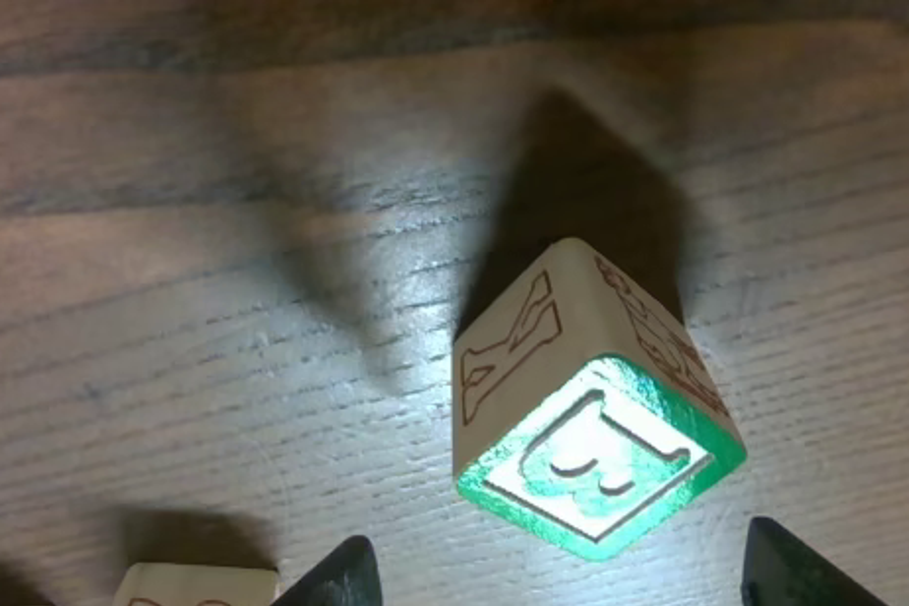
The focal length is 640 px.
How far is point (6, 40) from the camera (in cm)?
7.5
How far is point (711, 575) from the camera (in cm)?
15.7
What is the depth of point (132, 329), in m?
0.10
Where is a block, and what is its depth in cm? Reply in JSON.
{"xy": [595, 429], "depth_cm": 8.3}
